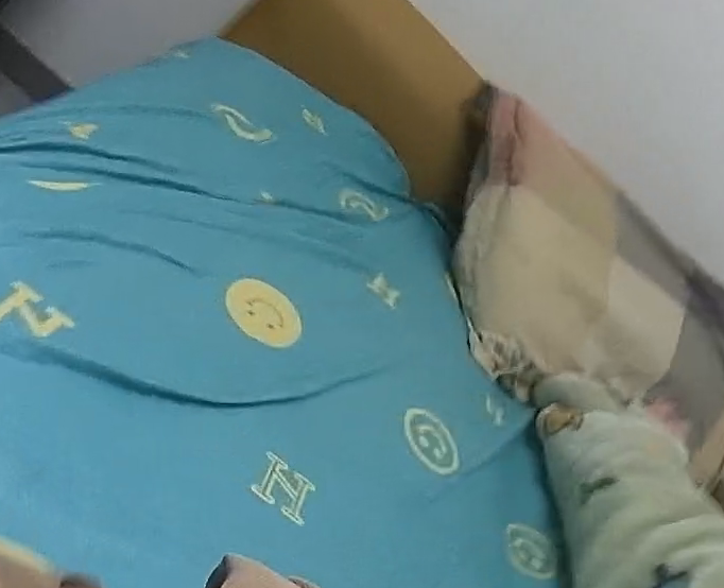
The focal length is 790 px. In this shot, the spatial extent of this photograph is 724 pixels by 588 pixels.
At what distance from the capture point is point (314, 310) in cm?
66.1

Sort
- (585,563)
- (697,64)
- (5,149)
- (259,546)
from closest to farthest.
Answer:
1. (259,546)
2. (5,149)
3. (585,563)
4. (697,64)

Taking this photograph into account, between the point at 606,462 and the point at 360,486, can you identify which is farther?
the point at 606,462

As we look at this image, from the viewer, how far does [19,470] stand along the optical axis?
1.071 feet

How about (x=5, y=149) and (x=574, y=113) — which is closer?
(x=5, y=149)

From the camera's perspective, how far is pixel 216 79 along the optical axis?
834 millimetres

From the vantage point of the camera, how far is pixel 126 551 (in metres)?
0.342

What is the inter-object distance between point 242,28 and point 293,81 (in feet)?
0.498

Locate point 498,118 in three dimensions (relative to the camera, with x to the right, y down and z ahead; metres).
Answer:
(0.185, -0.244, 1.058)

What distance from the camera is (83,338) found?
1.387 feet

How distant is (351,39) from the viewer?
107.2 cm

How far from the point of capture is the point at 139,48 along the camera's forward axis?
1252 millimetres

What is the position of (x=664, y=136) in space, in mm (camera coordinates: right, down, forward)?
(496, -277, 1233)

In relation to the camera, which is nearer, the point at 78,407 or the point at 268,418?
the point at 78,407

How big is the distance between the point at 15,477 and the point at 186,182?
0.340m

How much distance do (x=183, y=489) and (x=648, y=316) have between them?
867mm

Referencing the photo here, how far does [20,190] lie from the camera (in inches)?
18.41

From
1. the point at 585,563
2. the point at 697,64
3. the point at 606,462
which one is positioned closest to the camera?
the point at 585,563

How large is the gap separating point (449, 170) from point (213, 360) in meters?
0.679

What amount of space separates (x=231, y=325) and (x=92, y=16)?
2.988 feet

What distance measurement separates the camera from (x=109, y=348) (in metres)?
0.434

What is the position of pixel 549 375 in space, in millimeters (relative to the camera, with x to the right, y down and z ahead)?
(237, 98, 981)

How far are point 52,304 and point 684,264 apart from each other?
1.012 metres
